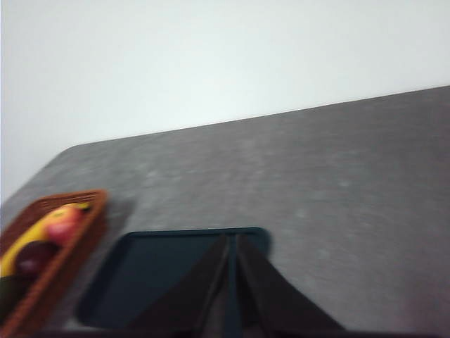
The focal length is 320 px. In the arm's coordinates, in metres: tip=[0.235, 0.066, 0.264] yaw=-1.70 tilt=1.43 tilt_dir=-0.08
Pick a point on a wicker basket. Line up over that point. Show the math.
Wicker basket: pixel (30, 313)
Where the gripper would land: below the picture
Error right in the picture ≈ -0.350 m
Error up in the picture ≈ 0.176 m
Picture right, in the arm's axes = (cos(yaw), sin(yaw)) = (cos(-1.70), sin(-1.70)) = (-0.129, -0.992)
Picture up, in the arm's axes = (-sin(yaw), cos(yaw)) = (0.992, -0.129)
Move = error right × picture right + error up × picture up = -0.350 × (-0.129, -0.992) + 0.176 × (0.992, -0.129) = (0.220, 0.324) m
New position = tip + move = (0.235, 0.066) + (0.220, 0.324) = (0.455, 0.390) m
Length of the move = √(0.220² + 0.324²) = 0.392 m
Lined up before moving (within 0.02 m)? 0.392 ≥ 0.02, so no
